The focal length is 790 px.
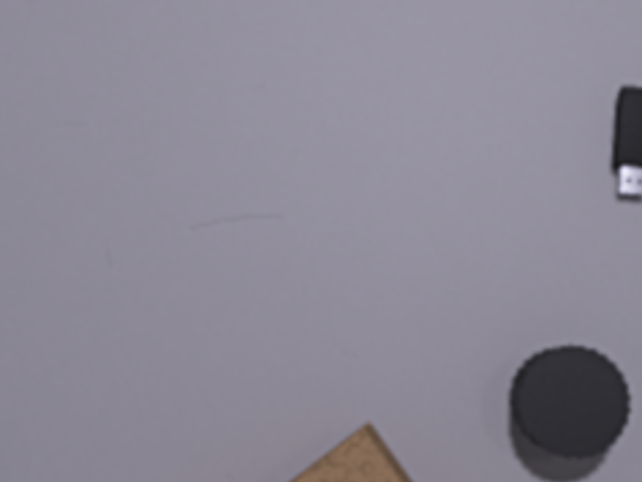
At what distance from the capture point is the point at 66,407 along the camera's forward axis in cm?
34.9

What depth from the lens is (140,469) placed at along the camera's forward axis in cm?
34.1

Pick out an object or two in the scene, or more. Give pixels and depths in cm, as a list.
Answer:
- cap (569, 401): 29.7 cm
- plug (635, 137): 33.3 cm

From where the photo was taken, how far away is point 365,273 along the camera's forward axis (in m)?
0.345

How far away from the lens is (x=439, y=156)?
1.147 feet

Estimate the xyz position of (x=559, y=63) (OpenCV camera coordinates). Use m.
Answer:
(0.109, -0.081, 0.351)

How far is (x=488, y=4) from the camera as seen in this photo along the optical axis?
359 millimetres

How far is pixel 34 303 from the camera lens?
357mm

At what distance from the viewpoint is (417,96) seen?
0.355 m

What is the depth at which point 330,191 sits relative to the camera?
0.352 metres
